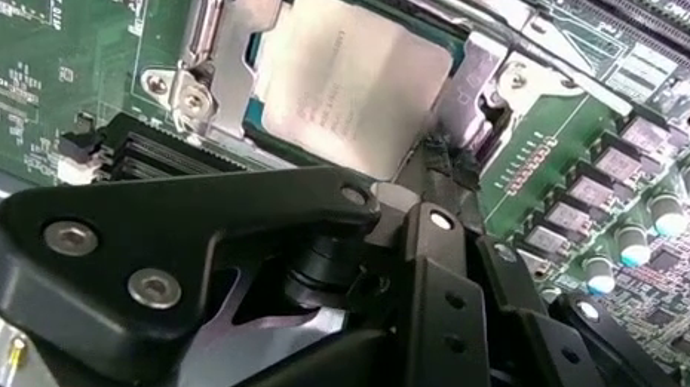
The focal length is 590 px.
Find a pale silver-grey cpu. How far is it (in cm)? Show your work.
Pixel: (353, 76)
Edges: (267, 48), (427, 120)
Size in pixels = √((427 − 267)² + (120 − 48)²) = 175 px
Real size ≈ 4.2 cm
Depth = focal length × real size ÷ size in pixels = 590 × 4.2 ÷ 175 = 14.2 cm
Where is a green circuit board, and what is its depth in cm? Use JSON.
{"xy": [49, 2], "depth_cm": 15.0}
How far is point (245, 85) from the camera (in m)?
0.149
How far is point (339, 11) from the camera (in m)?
0.131
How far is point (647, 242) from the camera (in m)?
0.171
